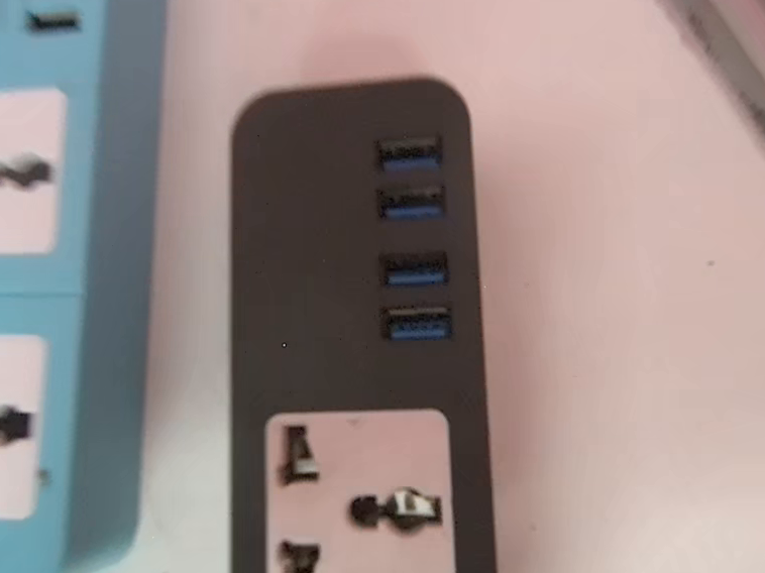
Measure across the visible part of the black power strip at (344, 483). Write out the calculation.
Actual span: about 5.0 cm
Edge pixels: (230, 483), (492, 483)
Apparent span = 492 - 230 = 262 px
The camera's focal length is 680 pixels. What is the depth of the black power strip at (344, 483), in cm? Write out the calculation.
Distance from the camera = focal length * actual span / apparent span = 680 * 5.0 / 262 = 13.0 cm
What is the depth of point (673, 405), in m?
0.15
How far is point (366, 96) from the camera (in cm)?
14.1
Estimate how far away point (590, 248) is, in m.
0.16
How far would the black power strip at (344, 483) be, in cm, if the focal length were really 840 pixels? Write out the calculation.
Distance from the camera = focal length * actual span / apparent span = 840 * 5.0 / 262 = 16.0 cm
